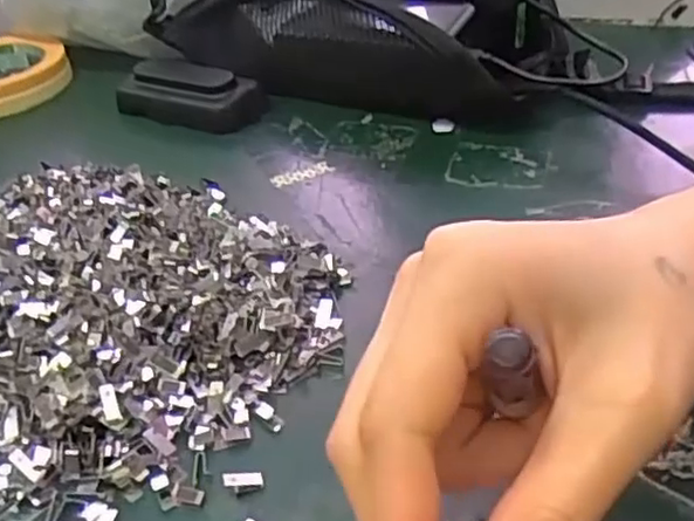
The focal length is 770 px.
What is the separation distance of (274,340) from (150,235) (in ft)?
0.32

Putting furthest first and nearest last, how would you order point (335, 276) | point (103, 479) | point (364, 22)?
point (364, 22) > point (335, 276) > point (103, 479)

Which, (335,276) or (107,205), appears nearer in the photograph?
(335,276)

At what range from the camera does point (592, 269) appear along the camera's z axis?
0.17m

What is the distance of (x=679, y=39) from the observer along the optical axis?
0.55 metres

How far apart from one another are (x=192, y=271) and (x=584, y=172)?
225 millimetres

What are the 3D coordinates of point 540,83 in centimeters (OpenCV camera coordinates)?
(11.5, -10.6, 45.1)

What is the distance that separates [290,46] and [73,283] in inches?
9.31

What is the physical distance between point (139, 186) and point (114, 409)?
0.16 m

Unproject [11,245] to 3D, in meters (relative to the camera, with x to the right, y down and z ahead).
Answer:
(-0.162, -0.007, 0.375)

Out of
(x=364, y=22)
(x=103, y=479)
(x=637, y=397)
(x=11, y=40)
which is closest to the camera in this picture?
(x=637, y=397)

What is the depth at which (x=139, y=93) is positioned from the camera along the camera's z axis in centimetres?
53.6

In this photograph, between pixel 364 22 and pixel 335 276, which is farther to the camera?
pixel 364 22

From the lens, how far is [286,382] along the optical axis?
32.0 cm

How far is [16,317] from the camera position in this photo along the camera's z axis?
334mm

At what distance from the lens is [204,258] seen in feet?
1.19

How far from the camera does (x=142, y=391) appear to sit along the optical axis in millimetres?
309

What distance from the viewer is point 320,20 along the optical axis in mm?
494

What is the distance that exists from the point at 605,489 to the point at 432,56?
0.34 meters

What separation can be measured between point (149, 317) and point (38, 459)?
2.82 inches

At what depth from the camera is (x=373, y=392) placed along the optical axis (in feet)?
0.54

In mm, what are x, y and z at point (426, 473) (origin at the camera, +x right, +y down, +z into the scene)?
(17, 44, 160)
